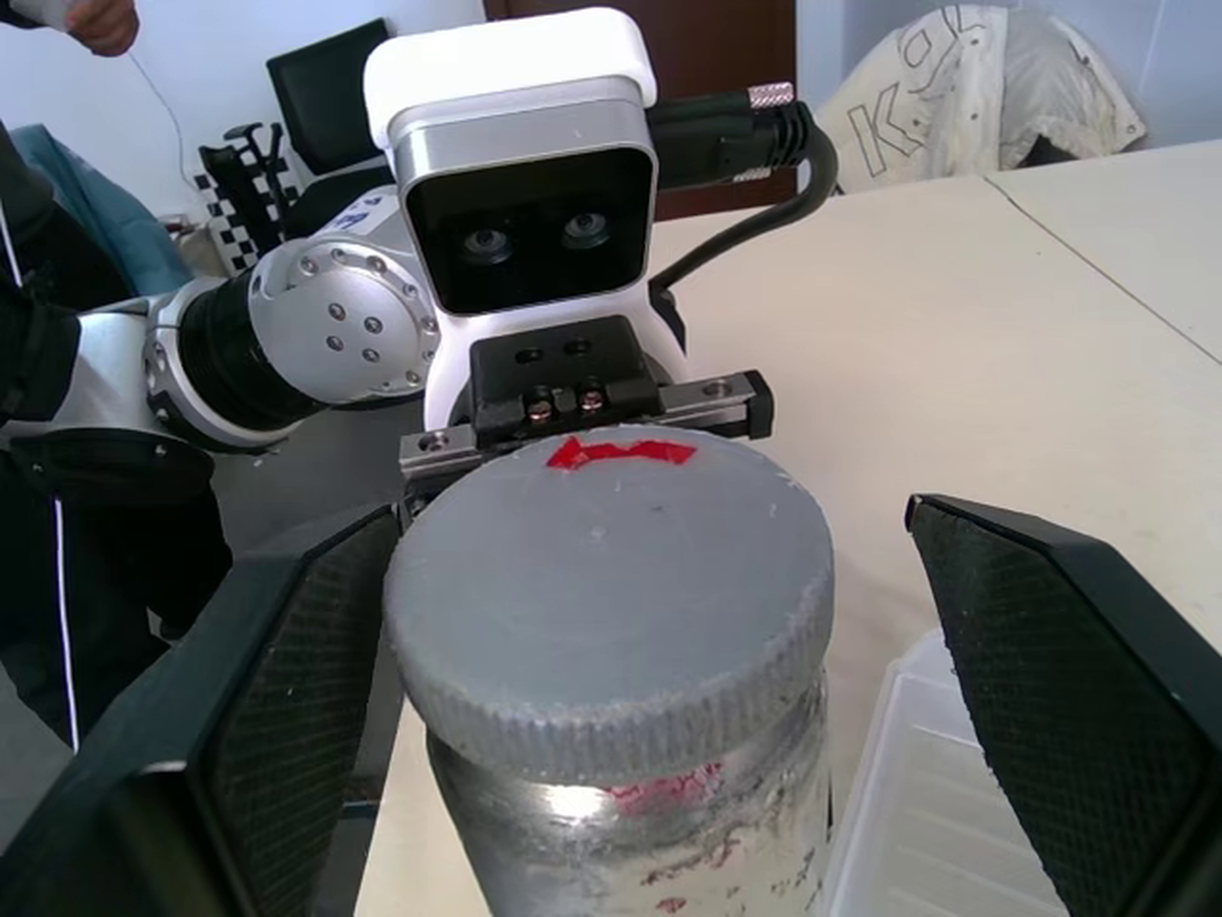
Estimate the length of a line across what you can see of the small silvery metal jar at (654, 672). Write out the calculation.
True size ≈ 4.2 cm
Opposite edges: (403, 672), (821, 672)
Size in pixels = 821 - 403 = 418 px
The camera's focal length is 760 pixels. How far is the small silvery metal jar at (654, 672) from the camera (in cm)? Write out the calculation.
Depth = focal length * true size / size in pixels = 760 * 4.2 / 418 = 7.6 cm
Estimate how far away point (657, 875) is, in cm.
7.5
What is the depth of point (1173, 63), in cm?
91.1
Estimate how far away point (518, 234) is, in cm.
13.7
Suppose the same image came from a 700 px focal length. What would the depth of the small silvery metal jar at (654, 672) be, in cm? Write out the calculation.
Depth = focal length * true size / size in pixels = 700 * 4.2 / 418 = 7.0 cm
